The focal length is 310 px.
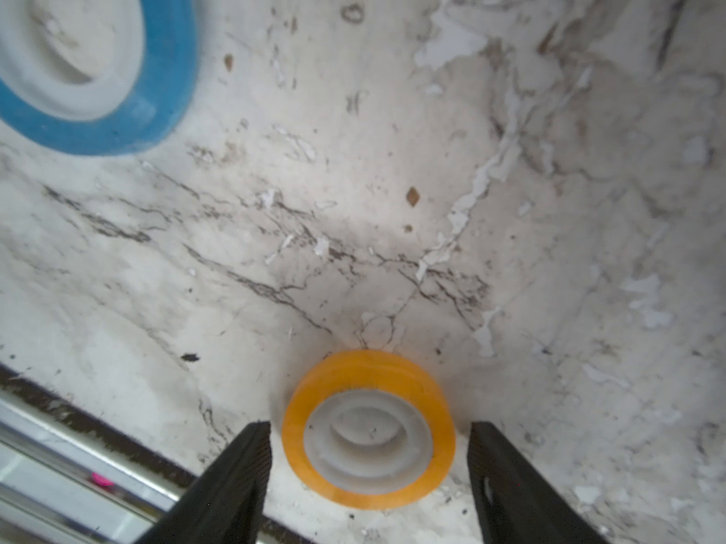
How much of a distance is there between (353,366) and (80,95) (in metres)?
0.091

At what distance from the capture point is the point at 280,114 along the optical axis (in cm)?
7.4

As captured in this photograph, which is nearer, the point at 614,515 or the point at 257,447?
the point at 257,447

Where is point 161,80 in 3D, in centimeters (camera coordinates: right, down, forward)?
(-4.5, -4.0, 6.7)

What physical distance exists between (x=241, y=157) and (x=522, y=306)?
8.5 centimetres

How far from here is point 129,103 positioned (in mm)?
68

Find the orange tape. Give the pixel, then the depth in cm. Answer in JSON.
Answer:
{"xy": [370, 440], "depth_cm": 10.4}

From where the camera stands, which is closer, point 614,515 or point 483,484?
point 483,484

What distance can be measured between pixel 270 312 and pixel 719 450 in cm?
14.7

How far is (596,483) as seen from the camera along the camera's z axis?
10.5 cm

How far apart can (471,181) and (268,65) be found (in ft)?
0.180

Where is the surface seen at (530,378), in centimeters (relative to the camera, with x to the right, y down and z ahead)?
(5.1, 3.0, 9.3)

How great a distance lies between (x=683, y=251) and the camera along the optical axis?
3.10 inches

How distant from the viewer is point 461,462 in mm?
105

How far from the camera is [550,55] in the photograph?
2.64 inches

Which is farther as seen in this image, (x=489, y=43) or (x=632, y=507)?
(x=632, y=507)

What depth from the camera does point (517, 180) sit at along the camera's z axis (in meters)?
0.076

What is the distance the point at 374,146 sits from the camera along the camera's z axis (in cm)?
7.5
